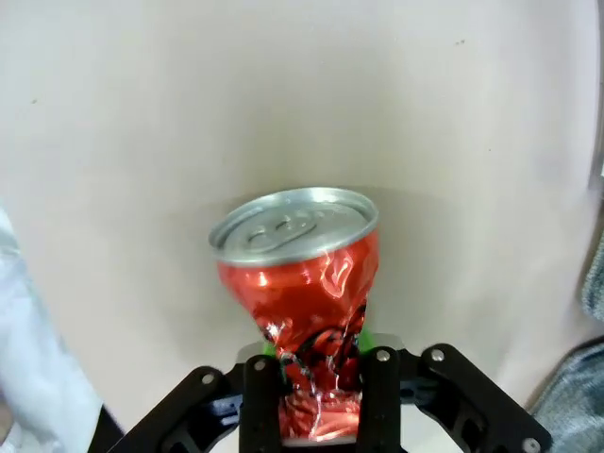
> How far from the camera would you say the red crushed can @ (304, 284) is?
9.3 centimetres
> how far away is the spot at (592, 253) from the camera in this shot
13.8 centimetres
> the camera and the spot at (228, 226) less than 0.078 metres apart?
Nope
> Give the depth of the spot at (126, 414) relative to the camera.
20.9 centimetres
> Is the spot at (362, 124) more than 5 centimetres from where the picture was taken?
Yep
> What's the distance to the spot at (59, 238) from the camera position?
14.1 centimetres
